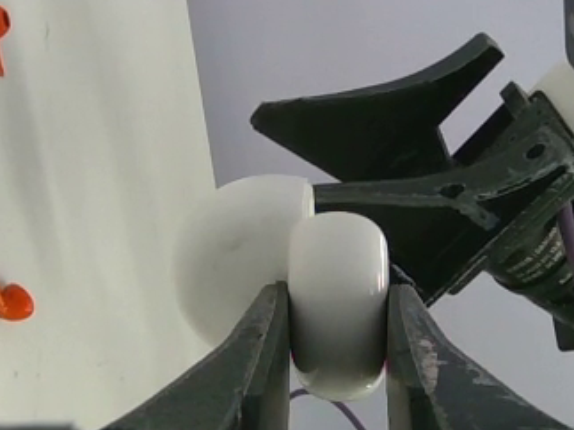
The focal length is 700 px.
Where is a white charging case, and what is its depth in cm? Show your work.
Pixel: (334, 276)
Edges: (338, 212), (338, 400)
Apparent size = 400 - 212 = 188 px
True size ≈ 3.9 cm
Depth = focal length · true size / apparent size = 700 · 3.9 / 188 = 14.5 cm
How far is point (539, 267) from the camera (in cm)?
30.5
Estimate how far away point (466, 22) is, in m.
0.773
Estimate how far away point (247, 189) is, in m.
0.154
